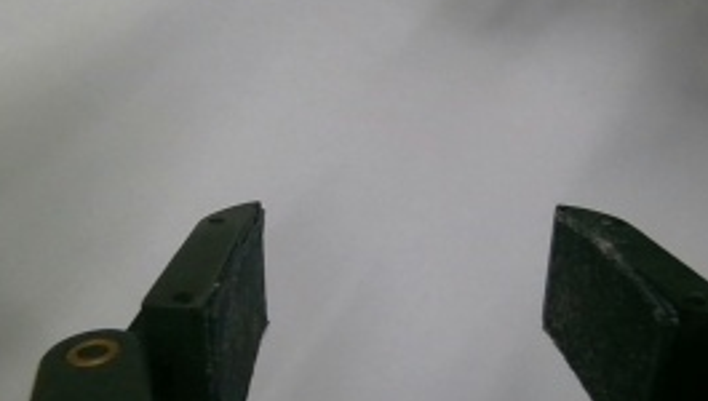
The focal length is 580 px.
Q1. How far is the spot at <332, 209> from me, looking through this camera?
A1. ~19.1 centimetres

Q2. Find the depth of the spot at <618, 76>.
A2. ~25.4 centimetres

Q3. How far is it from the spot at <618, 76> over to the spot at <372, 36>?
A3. ~10.9 centimetres

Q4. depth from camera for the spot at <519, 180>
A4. ~21.5 centimetres

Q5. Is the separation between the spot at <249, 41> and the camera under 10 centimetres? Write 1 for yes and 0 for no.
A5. 0

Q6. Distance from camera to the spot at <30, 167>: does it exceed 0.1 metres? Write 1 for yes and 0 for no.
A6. 1

